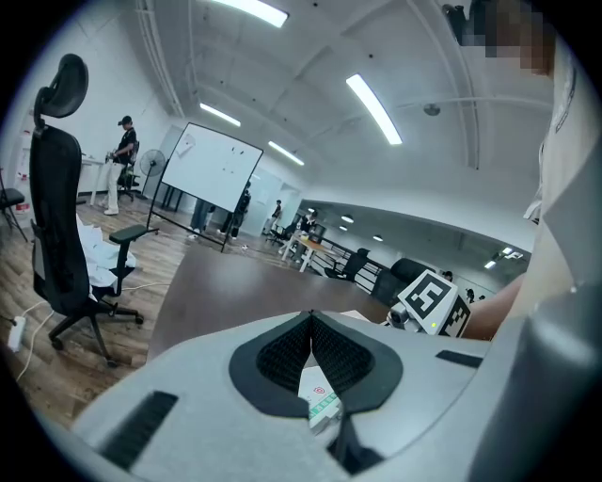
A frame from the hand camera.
1. Is the surface at (240, 186) at a shallower depth than the surface at (368, 198)? Return a boolean.
True
2. quick check: the surface at (314, 120) or the surface at (419, 329) closer to cam?
The surface at (419, 329)
3. Estimate how far from the lens the surface at (329, 136) is.
About 345 centimetres
4. What's the distance between the surface at (314, 120) and the surface at (358, 131)?
About 120 centimetres
